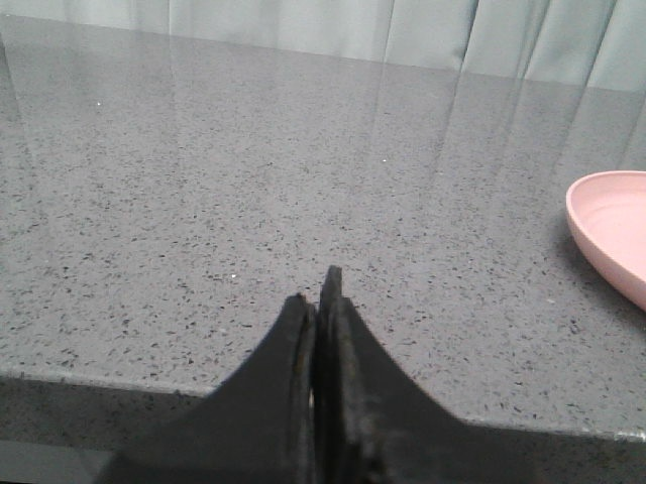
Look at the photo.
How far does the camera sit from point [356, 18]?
About 0.711 m
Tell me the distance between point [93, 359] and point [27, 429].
About 0.034 m
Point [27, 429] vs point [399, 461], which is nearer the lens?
Point [399, 461]
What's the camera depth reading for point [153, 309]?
About 0.210 m
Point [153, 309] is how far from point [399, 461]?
About 0.174 m
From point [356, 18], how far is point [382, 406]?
About 0.714 m
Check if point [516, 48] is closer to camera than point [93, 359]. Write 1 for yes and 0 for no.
0
